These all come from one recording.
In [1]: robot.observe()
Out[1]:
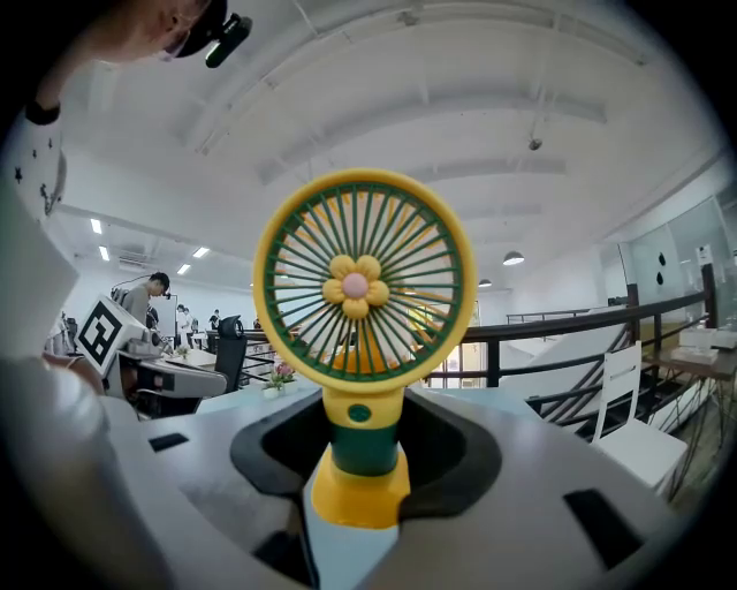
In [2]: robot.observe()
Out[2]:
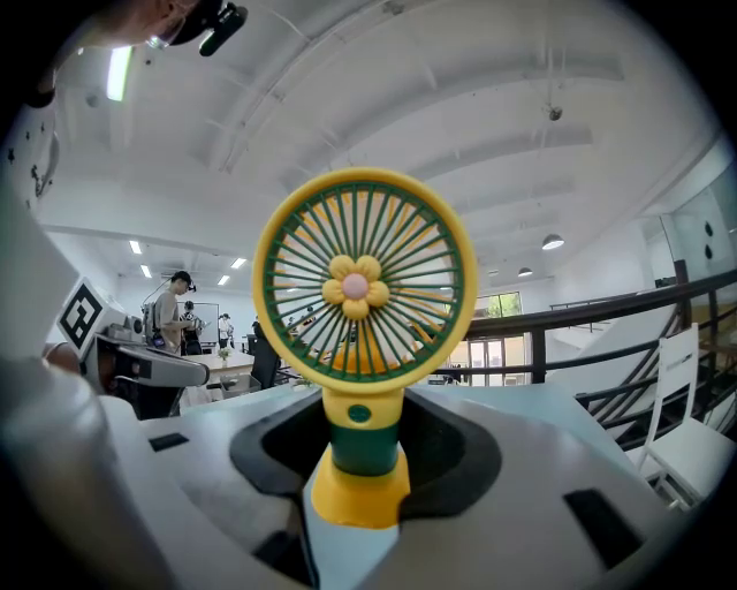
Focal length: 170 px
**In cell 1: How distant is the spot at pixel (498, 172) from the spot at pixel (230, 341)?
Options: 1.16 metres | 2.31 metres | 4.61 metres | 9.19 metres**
4.61 metres

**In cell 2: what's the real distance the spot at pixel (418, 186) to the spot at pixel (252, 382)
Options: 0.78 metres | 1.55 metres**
1.55 metres

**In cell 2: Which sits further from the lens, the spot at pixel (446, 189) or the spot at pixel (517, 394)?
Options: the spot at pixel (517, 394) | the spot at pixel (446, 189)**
the spot at pixel (446, 189)

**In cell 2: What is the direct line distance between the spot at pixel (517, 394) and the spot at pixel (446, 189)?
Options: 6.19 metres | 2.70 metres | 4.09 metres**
4.09 metres

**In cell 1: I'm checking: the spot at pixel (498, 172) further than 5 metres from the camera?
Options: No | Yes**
No

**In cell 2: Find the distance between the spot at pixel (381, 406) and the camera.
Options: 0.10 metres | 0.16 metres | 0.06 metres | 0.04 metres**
0.06 metres

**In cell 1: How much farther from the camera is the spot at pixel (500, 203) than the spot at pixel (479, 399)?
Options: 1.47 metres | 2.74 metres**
2.74 metres

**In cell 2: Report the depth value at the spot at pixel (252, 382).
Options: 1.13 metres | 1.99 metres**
1.13 metres

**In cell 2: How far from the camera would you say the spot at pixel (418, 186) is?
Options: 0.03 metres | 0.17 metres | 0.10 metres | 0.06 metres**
0.06 metres

